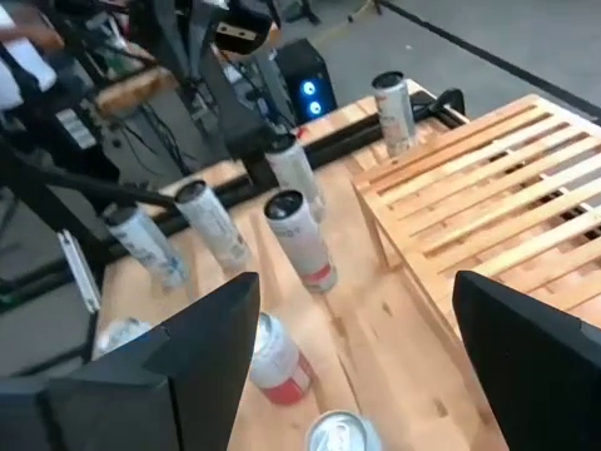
### fingertips to the silver can located at (342,431), forward component along the gripper's pointing direction only? Use meters.
0.133 metres.

### Measure how far the silver can located at (342,431) sits above or below the gripper's centerline in the wrist view. Use meters.
Down 0.196 metres.

